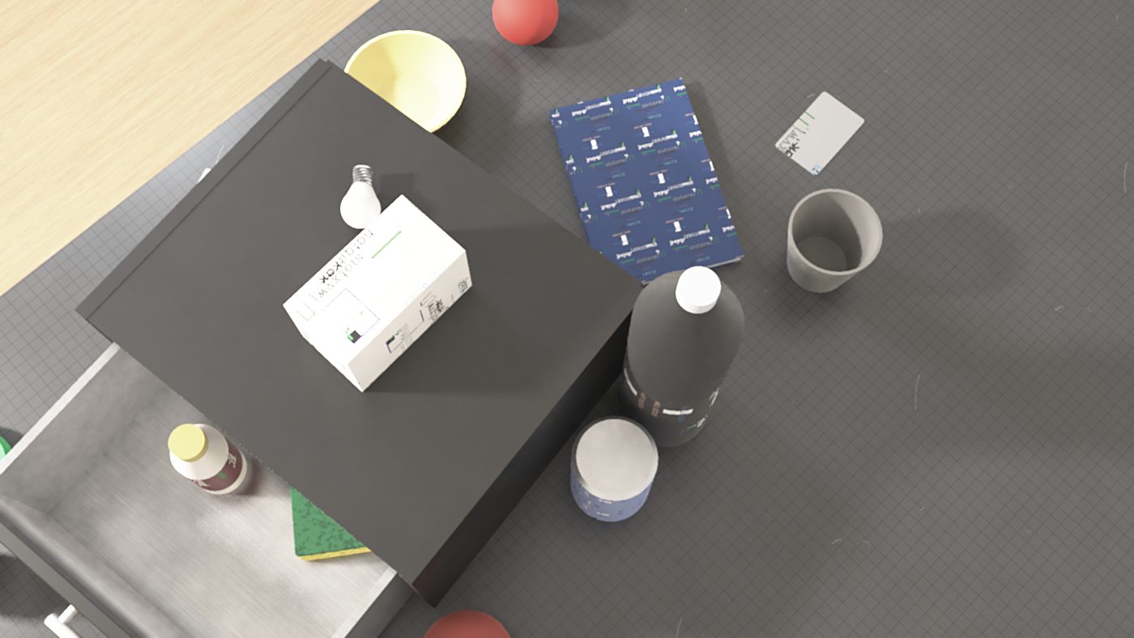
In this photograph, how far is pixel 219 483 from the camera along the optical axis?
105.9cm

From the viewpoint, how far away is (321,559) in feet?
3.520

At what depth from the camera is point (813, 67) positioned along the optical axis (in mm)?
1265

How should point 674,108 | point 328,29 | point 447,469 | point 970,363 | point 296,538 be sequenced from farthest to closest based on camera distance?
point 328,29
point 674,108
point 970,363
point 296,538
point 447,469

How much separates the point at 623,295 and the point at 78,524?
54.2cm

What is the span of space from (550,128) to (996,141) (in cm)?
46.5

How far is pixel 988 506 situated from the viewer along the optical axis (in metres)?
1.109

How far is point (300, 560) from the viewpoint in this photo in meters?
1.072

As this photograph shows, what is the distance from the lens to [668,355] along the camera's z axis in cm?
89.7

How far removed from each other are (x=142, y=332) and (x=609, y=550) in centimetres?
45.3

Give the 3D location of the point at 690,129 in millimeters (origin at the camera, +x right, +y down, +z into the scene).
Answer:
(128, -196, 1225)

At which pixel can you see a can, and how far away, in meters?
(612, 468), 1.007 meters

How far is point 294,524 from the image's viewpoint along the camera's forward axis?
1.052 m

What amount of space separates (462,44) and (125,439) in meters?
0.532

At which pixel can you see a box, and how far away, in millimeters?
(381, 292), 904 millimeters

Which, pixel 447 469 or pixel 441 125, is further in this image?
pixel 441 125

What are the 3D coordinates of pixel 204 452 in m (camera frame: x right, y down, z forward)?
(-0.307, 0.113, 1.005)

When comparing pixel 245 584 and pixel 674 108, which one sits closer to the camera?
pixel 245 584

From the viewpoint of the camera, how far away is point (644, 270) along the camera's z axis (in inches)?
46.16
